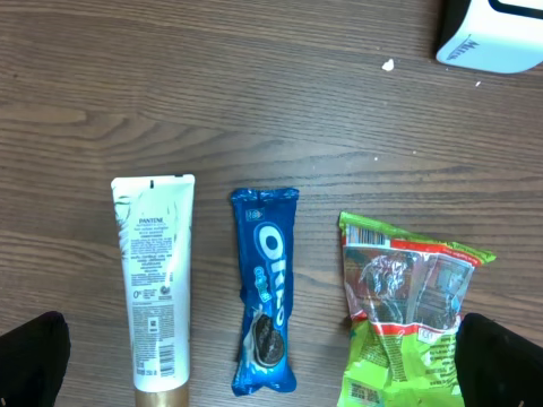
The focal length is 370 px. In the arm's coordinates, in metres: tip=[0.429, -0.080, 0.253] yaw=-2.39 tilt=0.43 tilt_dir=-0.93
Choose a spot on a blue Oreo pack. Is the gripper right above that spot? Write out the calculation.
Blue Oreo pack: at (264, 208)
Spot straight below the gripper: (244, 234)
Offset right in the image: about 0.018 m
Offset up in the image: about 0.023 m
Image right, in the arm's axes = (cos(yaw), sin(yaw)) = (cos(-2.39), sin(-2.39)) = (-0.731, -0.683)
Image up, in the arm's axes = (-sin(yaw), cos(yaw)) = (0.683, -0.731)
Move = offset right * image right + offset up * image up = 0.018 * (-0.731, -0.683) + 0.023 * (0.683, -0.731) = (0.003, -0.029) m
Goal = tip + move = (0.429, -0.080) + (0.003, -0.029) = (0.432, -0.109) m
Distance to move = sqrt(0.003^2 + (-0.029)^2) = 0.029 m
Lined up (within 0.02 m)? 0.029 >= 0.02, so no
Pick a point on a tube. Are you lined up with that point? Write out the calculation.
Tube: at (154, 198)
Spot straight below the gripper: (244, 234)
Offset right in the image: about -0.083 m
Offset up in the image: about 0.031 m
Image right, in the arm's axes = (cos(yaw), sin(yaw)) = (cos(-2.39), sin(-2.39)) = (-0.731, -0.683)
Image up, in the arm's axes = (-sin(yaw), cos(yaw)) = (0.683, -0.731)
Move = offset right * image right + offset up * image up = -0.083 * (-0.731, -0.683) + 0.031 * (0.683, -0.731) = (0.082, 0.034) m
Goal = tip + move = (0.429, -0.080) + (0.082, 0.034) = (0.511, -0.046) m
Distance to move = sqrt(0.082^2 + 0.034^2) = 0.089 m
Lined up (within 0.02 m)? 0.089 >= 0.02, so no
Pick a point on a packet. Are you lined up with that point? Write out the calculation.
Packet: at (407, 270)
Spot straight below the gripper: (244, 234)
Offset right in the image: about 0.151 m
Offset up in the image: about -0.033 m
Image right, in the arm's axes = (cos(yaw), sin(yaw)) = (cos(-2.39), sin(-2.39)) = (-0.731, -0.683)
Image up, in the arm's axes = (-sin(yaw), cos(yaw)) = (0.683, -0.731)
Move = offset right * image right + offset up * image up = 0.151 * (-0.731, -0.683) + (-0.033) * (0.683, -0.731) = (-0.133, -0.079) m
Goal = tip + move = (0.429, -0.080) + (-0.133, -0.079) = (0.296, -0.159) m
Distance to move = sqrt((-0.133)^2 + (-0.079)^2) = 0.155 m
Lined up (within 0.02 m)? 0.155 >= 0.02, so no
